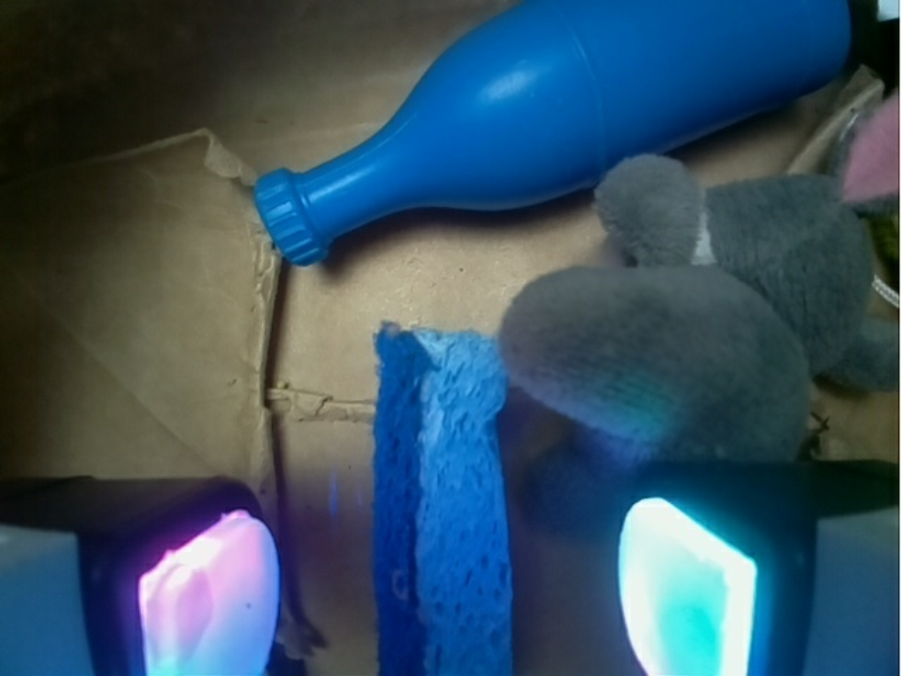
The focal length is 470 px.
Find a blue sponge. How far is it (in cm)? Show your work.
Position in the image: (439, 538)
Endpoints: (375, 500), (504, 500)
Span in the image = 504 - 375 = 129 px
Actual span ~ 1.9 cm
Depth = focal length * actual span / span in the image = 470 * 1.9 / 129 = 6.9 cm
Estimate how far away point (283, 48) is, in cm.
9.8
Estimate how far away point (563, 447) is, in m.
0.089
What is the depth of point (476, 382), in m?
0.067
